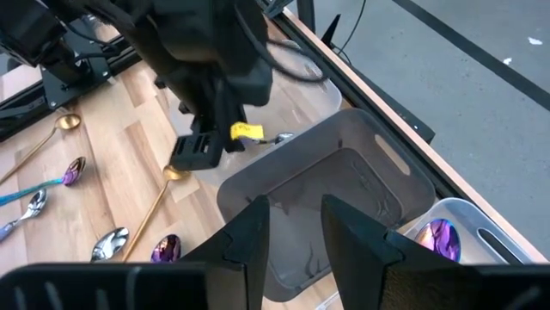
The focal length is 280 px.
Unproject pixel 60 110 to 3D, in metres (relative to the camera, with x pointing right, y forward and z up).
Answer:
(-0.398, 0.520, 0.085)

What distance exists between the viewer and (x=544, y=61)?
1.28 meters

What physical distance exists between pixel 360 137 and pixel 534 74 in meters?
1.47

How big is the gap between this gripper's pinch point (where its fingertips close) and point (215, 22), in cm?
14.4

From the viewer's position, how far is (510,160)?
1.13 meters

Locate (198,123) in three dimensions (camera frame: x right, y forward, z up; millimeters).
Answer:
(-81, 308, 36)

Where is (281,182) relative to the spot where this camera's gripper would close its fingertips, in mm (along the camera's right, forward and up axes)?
(1, 272, -17)

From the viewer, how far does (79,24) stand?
0.57 m

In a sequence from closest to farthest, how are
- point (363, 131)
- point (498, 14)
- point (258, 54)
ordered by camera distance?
1. point (258, 54)
2. point (363, 131)
3. point (498, 14)

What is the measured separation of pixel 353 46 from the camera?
4.932 ft

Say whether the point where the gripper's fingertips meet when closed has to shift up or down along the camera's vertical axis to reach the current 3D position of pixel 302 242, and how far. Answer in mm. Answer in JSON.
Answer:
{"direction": "down", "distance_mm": 89}

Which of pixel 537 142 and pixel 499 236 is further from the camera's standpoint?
pixel 537 142

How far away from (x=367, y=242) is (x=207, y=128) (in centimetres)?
26.0

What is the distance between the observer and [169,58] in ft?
0.81

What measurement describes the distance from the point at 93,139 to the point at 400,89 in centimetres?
130.3

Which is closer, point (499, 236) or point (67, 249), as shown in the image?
point (499, 236)

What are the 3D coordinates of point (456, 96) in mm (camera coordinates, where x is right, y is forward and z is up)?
(853, 1285, 278)

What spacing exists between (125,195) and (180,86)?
0.24 meters

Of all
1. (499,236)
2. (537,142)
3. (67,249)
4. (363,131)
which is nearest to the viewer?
(499,236)

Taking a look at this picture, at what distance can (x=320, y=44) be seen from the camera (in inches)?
17.91

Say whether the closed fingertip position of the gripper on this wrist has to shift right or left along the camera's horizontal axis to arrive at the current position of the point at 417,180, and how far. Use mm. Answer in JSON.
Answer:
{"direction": "right", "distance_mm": 141}

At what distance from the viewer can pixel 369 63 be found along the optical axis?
1.44 metres

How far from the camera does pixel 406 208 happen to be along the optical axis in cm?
33.1

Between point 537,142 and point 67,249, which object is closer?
point 67,249

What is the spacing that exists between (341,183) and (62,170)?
45.4cm

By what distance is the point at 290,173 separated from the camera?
0.38m

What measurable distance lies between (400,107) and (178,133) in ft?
2.04
